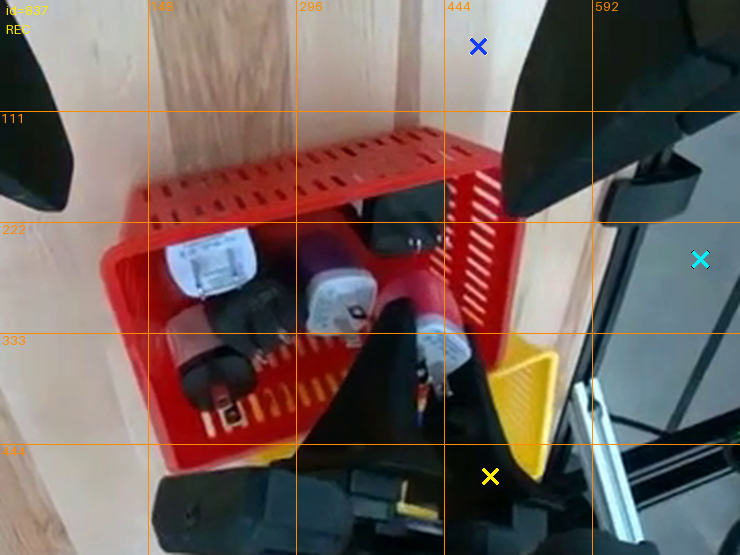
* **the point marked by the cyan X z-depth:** 198 centimetres.
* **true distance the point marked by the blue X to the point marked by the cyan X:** 194 centimetres.
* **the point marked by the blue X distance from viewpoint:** 27 centimetres.
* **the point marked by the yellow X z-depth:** 24 centimetres.
